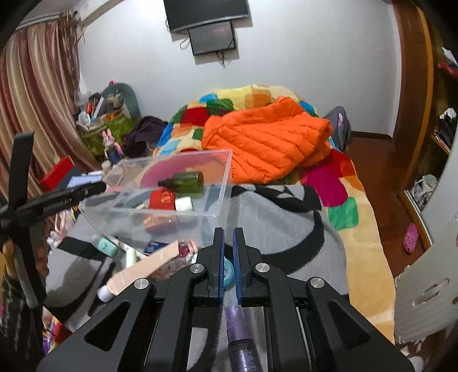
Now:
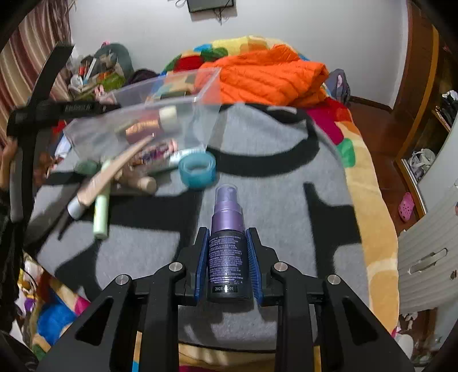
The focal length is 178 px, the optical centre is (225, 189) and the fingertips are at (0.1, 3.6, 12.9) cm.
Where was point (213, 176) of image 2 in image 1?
[231, 281]
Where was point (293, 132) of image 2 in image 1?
[301, 224]
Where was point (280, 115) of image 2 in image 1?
[289, 205]
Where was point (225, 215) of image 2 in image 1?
[236, 329]
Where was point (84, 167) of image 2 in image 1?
[104, 247]
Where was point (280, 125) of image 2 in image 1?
[289, 215]
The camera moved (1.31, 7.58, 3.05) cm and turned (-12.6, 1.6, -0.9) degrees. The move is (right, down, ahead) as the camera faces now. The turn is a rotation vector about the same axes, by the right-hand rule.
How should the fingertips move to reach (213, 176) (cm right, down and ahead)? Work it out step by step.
Same point in image 1: (231, 281)
Lens distortion: too large to triangulate
Estimated depth ≈ 17.6 cm
Right of the camera = (x − centre x) × depth ÷ focal length = (213 − 225) × 17.6 ÷ 178 = -1.2 cm
Down from the camera = (y − centre y) × depth ÷ focal length = (176 − 189) × 17.6 ÷ 178 = -1.3 cm
From the fingertips = (right, down, depth) − fingertips = (-1.2, -1.3, 17.6) − (0.1, 3.6, 12.9) = (-1.3, -4.9, 4.7) cm
Between the fingers? no
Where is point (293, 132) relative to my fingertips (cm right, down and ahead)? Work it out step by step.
Same point in image 1: (301, 224)
Lens distortion: too large to triangulate
Estimated depth ≈ 21.9 cm
Right of the camera ≈ 9.3 cm
Down from the camera ≈ -7.7 cm
From the fingertips = (right, down, depth) − fingertips = (9.3, -7.7, 21.9) − (0.1, 3.6, 12.9) = (9.2, -11.3, 9.0) cm
Between the fingers? no
